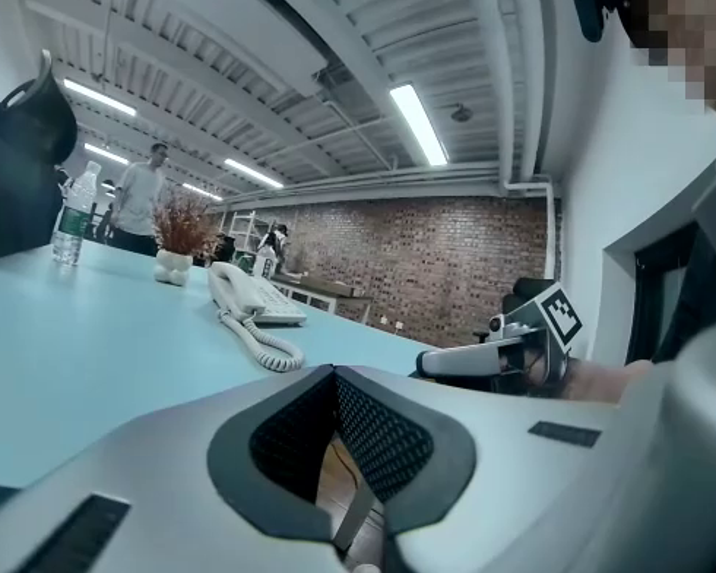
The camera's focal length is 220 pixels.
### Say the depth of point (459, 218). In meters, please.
2.963 meters.

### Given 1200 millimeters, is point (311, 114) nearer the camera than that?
No.

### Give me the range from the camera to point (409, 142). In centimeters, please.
243.2 centimeters.

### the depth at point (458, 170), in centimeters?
256.7 centimeters.

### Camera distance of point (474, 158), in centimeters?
263.0 centimeters.

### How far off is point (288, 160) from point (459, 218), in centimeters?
317.7 centimeters.

